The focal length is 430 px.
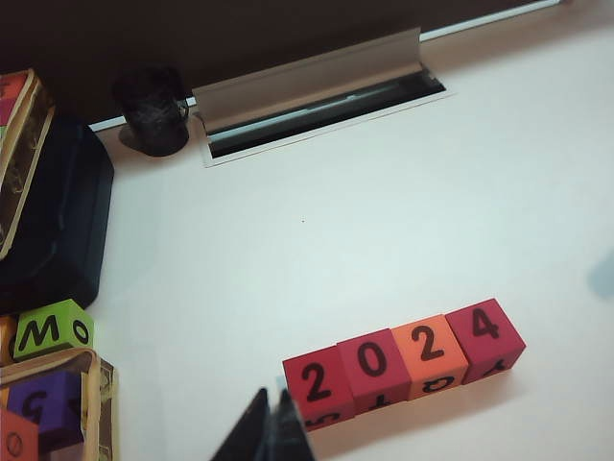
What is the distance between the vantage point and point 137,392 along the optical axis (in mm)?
433

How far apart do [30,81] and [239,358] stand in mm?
431

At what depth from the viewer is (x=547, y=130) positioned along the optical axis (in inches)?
23.85

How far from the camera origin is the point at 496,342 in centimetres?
37.6

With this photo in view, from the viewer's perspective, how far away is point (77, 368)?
41.1 cm

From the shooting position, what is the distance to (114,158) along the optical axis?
0.665m

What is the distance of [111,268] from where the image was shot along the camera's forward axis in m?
0.535

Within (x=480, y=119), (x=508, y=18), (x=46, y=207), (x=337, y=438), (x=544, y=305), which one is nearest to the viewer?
(x=337, y=438)

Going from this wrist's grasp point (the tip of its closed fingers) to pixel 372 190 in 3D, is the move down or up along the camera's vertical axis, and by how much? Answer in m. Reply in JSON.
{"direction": "up", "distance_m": 0.092}

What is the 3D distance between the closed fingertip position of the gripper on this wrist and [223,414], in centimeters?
35.2

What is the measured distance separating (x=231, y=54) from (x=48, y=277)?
0.405m

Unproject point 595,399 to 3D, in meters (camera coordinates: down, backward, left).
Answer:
(0.148, -0.386, -0.248)

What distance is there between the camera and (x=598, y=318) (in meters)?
0.433

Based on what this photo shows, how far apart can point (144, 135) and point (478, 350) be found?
1.715ft

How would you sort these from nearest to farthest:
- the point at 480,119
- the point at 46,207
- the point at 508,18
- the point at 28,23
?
1. the point at 46,207
2. the point at 28,23
3. the point at 480,119
4. the point at 508,18

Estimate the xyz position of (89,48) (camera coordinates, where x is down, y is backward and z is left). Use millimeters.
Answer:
(-244, -582, 300)

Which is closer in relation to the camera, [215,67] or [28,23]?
[28,23]

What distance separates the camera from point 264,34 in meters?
0.648

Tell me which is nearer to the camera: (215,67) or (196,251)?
(196,251)

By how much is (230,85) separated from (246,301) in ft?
1.161

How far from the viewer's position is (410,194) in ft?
1.836

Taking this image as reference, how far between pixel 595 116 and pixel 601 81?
0.090 metres

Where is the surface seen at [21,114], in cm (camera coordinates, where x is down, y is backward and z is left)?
(-13.7, -51.0, 34.3)

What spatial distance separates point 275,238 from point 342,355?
7.80 inches

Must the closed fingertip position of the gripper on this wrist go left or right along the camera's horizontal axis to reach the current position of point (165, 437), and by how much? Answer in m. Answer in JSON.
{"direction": "left", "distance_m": 0.129}

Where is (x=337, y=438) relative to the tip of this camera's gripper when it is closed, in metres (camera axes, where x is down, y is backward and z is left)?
(0.145, -0.293, -0.029)

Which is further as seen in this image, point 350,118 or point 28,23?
point 350,118
